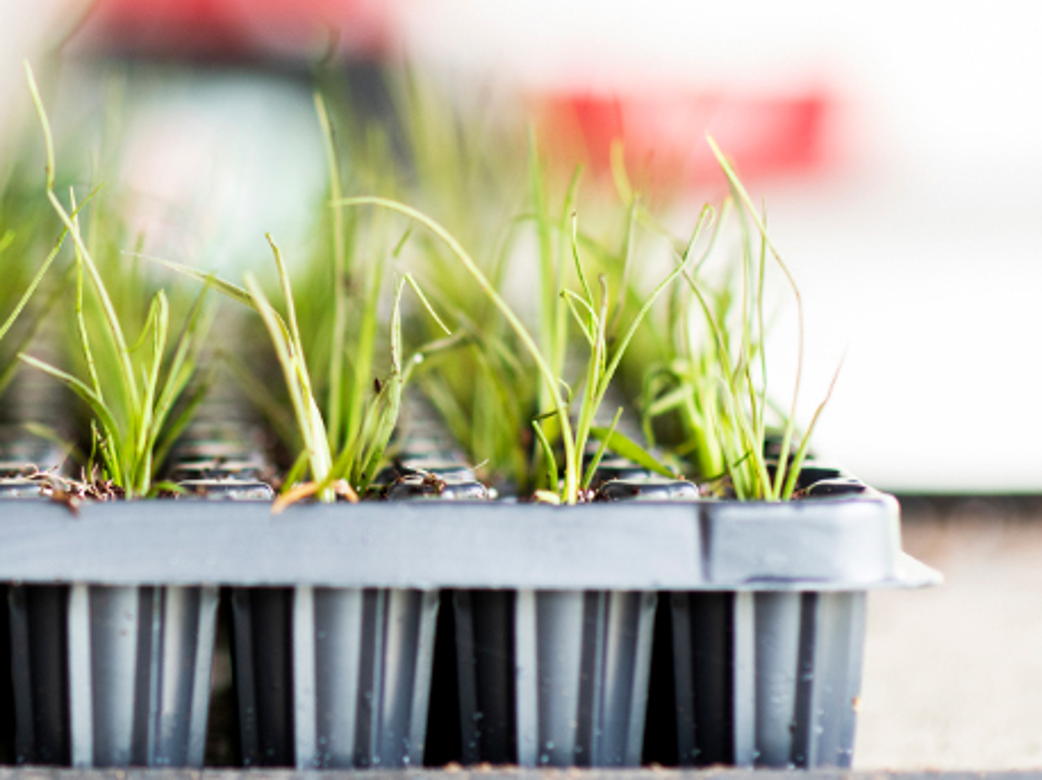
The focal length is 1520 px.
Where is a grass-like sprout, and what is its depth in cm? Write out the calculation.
Pixel: (119, 364)
Opposite edges: (28, 69), (155, 487)
Span in the image = √((155 - 28)² + (487 - 69)²) = 437 px
Actual span ≈ 7.5 cm
Depth = focal length × actual span / span in the image = 1520 × 7.5 / 437 = 26.1 cm
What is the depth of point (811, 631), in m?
0.234
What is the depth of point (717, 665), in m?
0.238
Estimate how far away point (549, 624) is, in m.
0.236
